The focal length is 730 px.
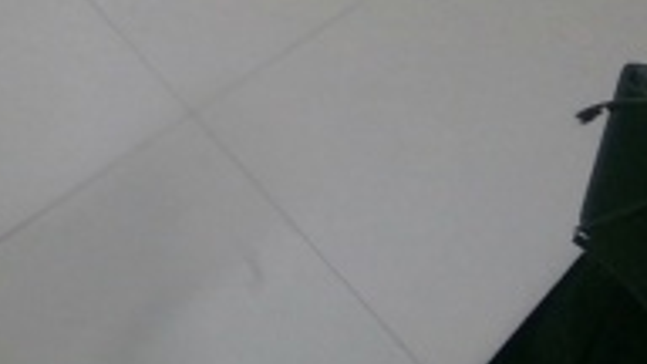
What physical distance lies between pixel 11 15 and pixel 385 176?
0.126m

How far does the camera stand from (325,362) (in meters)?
0.199

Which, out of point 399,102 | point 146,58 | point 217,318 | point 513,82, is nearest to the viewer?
point 217,318

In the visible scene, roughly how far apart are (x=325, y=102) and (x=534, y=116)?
78 mm

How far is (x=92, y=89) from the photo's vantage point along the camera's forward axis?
0.685 ft

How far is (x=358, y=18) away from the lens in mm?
262

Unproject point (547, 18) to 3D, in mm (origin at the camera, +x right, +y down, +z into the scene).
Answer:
(83, -63, 299)

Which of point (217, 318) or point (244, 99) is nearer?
point (217, 318)

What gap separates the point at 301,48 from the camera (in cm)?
24.6

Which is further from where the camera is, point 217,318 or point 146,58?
point 146,58

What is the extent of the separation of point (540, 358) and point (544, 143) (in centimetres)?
7.7

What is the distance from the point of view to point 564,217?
0.255 metres

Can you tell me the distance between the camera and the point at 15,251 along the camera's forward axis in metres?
0.179

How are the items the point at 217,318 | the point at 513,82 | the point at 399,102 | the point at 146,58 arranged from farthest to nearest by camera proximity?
the point at 513,82 → the point at 399,102 → the point at 146,58 → the point at 217,318

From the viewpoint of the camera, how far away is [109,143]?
0.203 meters

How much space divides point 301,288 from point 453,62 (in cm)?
10.8

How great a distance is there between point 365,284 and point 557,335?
6.0 centimetres

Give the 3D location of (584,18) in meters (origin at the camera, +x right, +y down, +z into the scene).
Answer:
(0.099, -0.064, 0.307)

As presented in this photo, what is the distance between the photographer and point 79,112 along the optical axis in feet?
0.668

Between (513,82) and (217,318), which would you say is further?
(513,82)

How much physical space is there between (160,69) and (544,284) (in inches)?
5.27

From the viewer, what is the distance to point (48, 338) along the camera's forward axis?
0.567 feet

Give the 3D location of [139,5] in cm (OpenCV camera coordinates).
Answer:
(-5.9, -5.7, 22.9)
